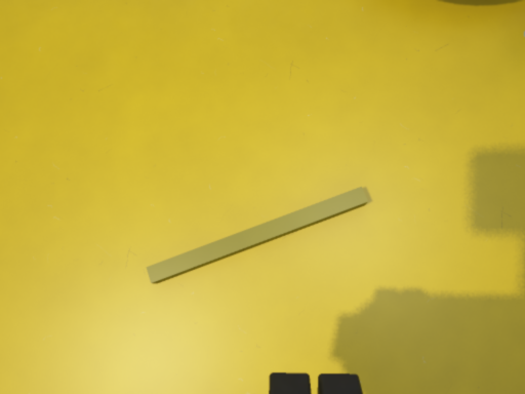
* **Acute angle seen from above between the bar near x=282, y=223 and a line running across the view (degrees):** 20
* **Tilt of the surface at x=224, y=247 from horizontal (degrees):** 1
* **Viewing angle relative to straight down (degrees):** 14
